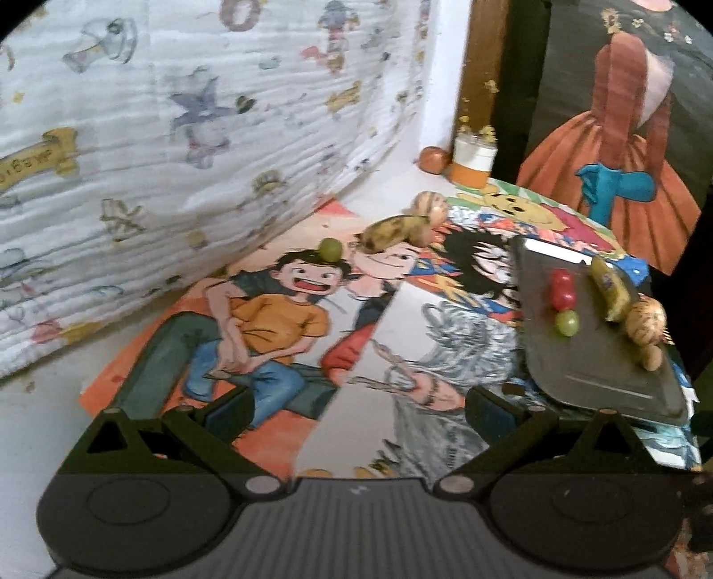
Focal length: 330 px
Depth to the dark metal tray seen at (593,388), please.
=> ~23.4 centimeters
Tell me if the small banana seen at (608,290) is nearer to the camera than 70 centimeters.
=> yes
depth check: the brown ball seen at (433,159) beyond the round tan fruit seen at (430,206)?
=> yes
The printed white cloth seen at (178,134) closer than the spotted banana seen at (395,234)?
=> yes
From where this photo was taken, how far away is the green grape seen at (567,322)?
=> ~27.9 centimeters
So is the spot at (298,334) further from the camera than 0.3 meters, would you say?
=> no
